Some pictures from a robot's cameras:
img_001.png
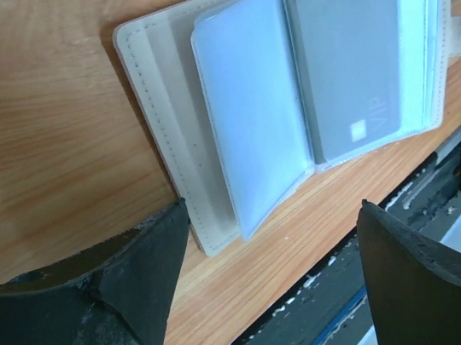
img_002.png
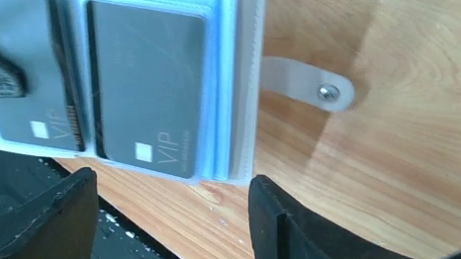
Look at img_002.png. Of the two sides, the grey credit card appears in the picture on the left.
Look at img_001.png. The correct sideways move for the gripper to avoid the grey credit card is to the left.
